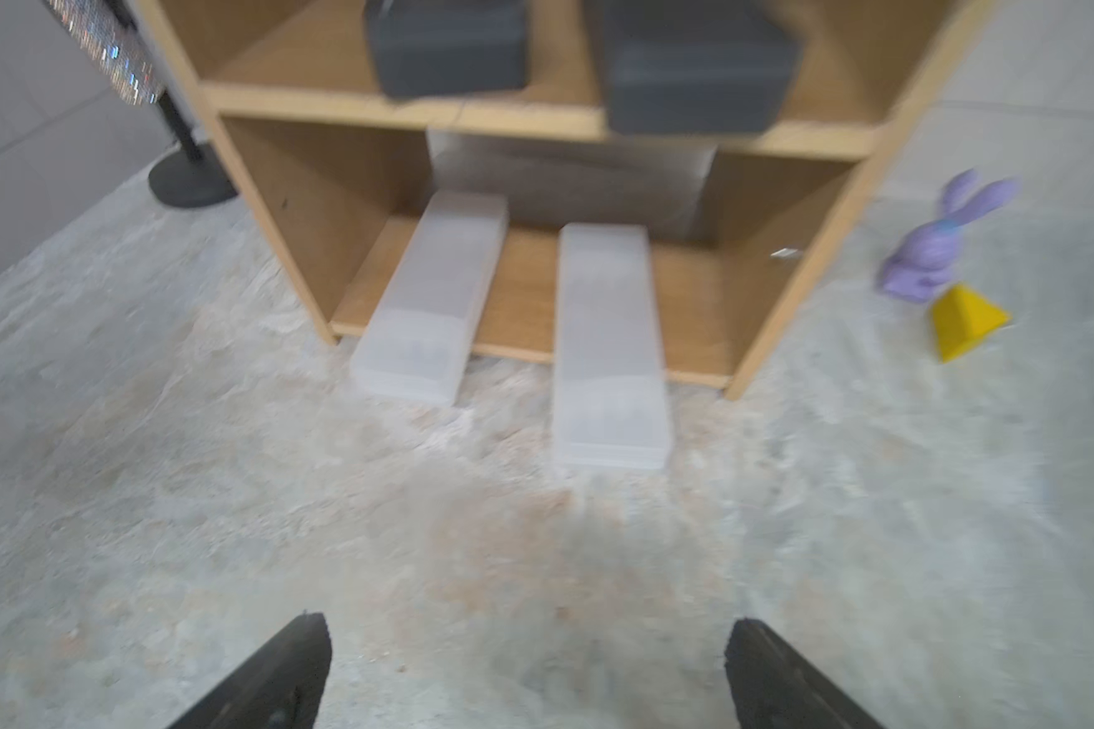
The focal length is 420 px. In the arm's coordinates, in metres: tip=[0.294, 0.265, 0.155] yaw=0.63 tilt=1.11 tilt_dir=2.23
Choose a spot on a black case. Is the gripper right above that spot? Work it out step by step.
Black case: at (446, 48)
Going straight down, the gripper lands at: (547, 682)
Gap right in the image ≈ -0.032 m
Gap up in the image ≈ 0.182 m
Image right, in the arm's axes = (cos(yaw), sin(yaw)) = (cos(0.63), sin(0.63)) = (0.808, 0.589)
Image up, in the arm's axes = (-sin(yaw), cos(yaw)) = (-0.589, 0.808)
Move = gap right × image right + gap up × image up = -0.032 × (0.808, 0.589) + 0.182 × (-0.589, 0.808) = (-0.133, 0.128) m
New position = tip + move = (0.294, 0.265) + (-0.133, 0.128) = (0.161, 0.393) m
Distance to move = √((-0.133)² + 0.128²) = 0.185 m
Lined up (within 0.02 m)? 0.185 ≥ 0.02, so no
